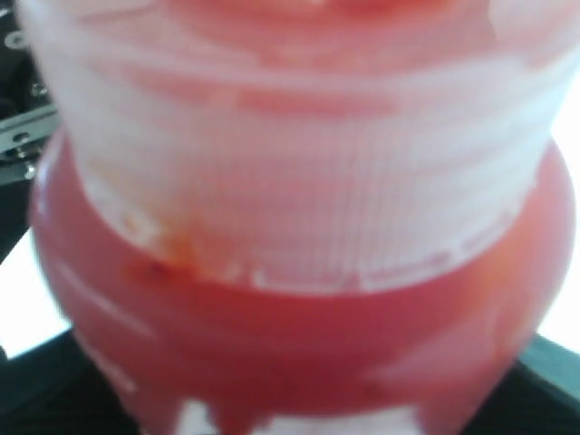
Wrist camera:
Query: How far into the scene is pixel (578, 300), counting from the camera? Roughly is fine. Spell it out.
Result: Eight inches.
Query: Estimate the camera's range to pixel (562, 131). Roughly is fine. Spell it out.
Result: Eleven inches.
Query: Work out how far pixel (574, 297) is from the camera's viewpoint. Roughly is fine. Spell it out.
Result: Eight inches.
